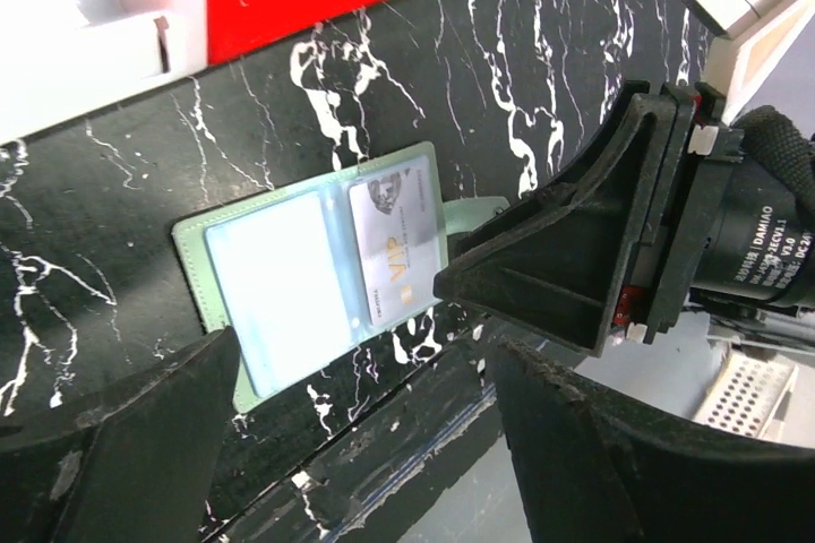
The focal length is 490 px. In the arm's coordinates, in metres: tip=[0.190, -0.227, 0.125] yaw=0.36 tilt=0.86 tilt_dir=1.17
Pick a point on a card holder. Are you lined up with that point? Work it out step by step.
Card holder: pixel (273, 284)
Where the gripper would land if lowered straight down: (223, 264)
Error right in the image ~ 0.024 m
Error up in the image ~ -0.013 m
Image right, in the arm's axes = (cos(yaw), sin(yaw)) = (cos(0.36), sin(0.36)) = (0.936, 0.352)
Image up, in the arm's axes = (-sin(yaw), cos(yaw)) = (-0.352, 0.936)
Move = error right * image right + error up * image up = 0.024 * (0.936, 0.352) + (-0.013) * (-0.352, 0.936) = (0.027, -0.004) m
New position = tip + move = (0.190, -0.227) + (0.027, -0.004) = (0.217, -0.231) m
Distance to move = sqrt(0.027**2 + (-0.004)**2) = 0.027 m
Lined up (within 0.02 m)? 0.027 >= 0.02, so no
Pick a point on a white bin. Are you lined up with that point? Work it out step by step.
White bin: pixel (10, 68)
Where the gripper would land if lowered straight down: (223, 264)
Error right in the image ~ -0.071 m
Error up in the image ~ 0.077 m
Image right, in the arm's axes = (cos(yaw), sin(yaw)) = (cos(0.36), sin(0.36)) = (0.936, 0.352)
Image up, in the arm's axes = (-sin(yaw), cos(yaw)) = (-0.352, 0.936)
Move = error right * image right + error up * image up = -0.071 * (0.936, 0.352) + 0.077 * (-0.352, 0.936) = (-0.094, 0.047) m
New position = tip + move = (0.190, -0.227) + (-0.094, 0.047) = (0.096, -0.180) m
Distance to move = sqrt((-0.094)**2 + 0.047**2) = 0.105 m
Lined up (within 0.02 m)? 0.105 >= 0.02, so no
